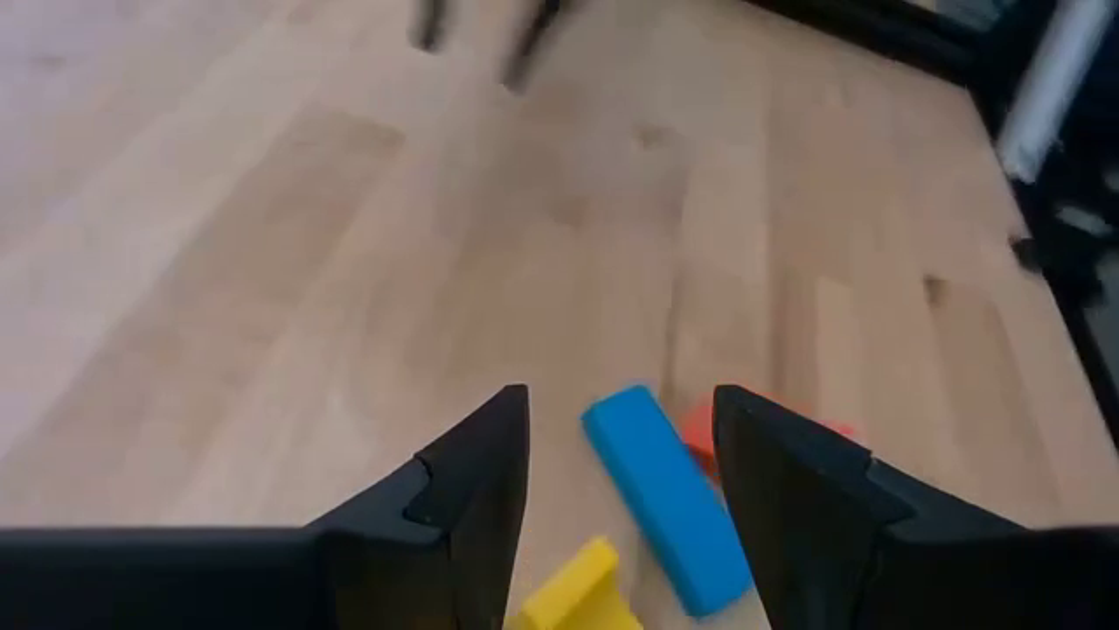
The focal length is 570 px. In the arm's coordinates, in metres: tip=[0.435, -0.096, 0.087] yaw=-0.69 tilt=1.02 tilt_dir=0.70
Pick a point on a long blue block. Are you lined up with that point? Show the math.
Long blue block: at (670, 497)
Spot straight below the gripper: (515, 548)
Error right in the image ≈ 0.047 m
Error up in the image ≈ 0.015 m
Image right, in the arm's axes = (cos(yaw), sin(yaw)) = (cos(-0.69), sin(-0.69)) = (0.771, -0.637)
Image up, in the arm's axes = (-sin(yaw), cos(yaw)) = (0.637, 0.771)
Move = error right * image right + error up * image up = 0.047 * (0.771, -0.637) + 0.015 * (0.637, 0.771) = (0.046, -0.018) m
Target = tip + move = (0.435, -0.096) + (0.046, -0.018) = (0.481, -0.114) m
Length of the move = sqrt(0.046^2 + (-0.018)^2) = 0.049 m
Lined up (within 0.02 m)? 0.049 >= 0.02, so no
